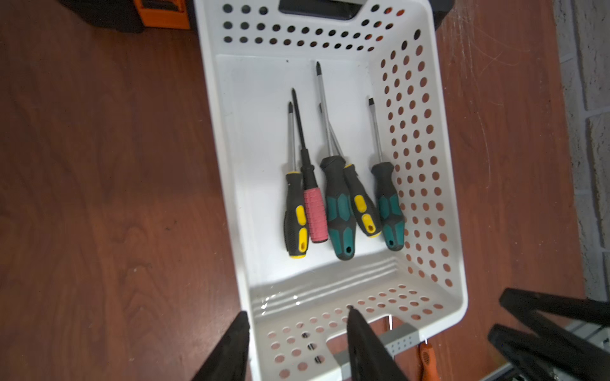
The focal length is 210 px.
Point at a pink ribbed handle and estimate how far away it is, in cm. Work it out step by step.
Position in the image: (314, 201)
Edge pixels: (311, 189), (321, 242)
Apparent size = sqrt((321 - 311)^2 + (242 - 189)^2) = 54 px
True size ≈ 5.4 cm
Depth = focal length * true size / apparent size = 210 * 5.4 / 54 = 21.0 cm
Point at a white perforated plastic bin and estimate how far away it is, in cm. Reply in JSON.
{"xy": [376, 52], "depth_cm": 25.4}
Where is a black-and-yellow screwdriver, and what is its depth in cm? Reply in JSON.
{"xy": [295, 220], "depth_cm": 21.7}
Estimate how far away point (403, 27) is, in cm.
21.9
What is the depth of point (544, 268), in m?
0.389
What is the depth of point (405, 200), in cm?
25.4
